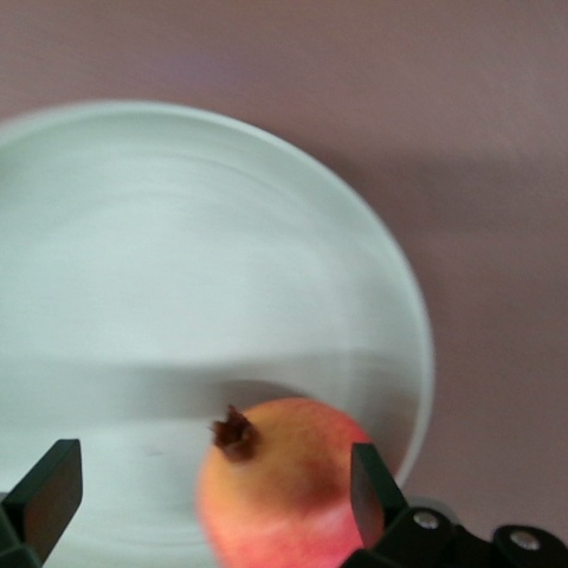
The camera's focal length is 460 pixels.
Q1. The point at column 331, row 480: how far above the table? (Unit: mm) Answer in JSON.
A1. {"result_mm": 52}

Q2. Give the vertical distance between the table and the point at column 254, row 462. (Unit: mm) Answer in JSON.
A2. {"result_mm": 44}

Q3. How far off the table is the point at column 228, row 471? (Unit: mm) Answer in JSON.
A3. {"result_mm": 42}

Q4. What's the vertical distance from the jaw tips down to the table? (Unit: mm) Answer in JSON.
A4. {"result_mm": 49}

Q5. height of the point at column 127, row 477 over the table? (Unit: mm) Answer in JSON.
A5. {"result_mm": 0}

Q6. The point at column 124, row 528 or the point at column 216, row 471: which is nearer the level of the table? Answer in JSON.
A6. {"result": "point at column 124, row 528"}

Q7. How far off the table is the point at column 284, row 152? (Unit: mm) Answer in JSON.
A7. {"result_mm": 15}

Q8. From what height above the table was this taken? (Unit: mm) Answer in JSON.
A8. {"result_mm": 191}

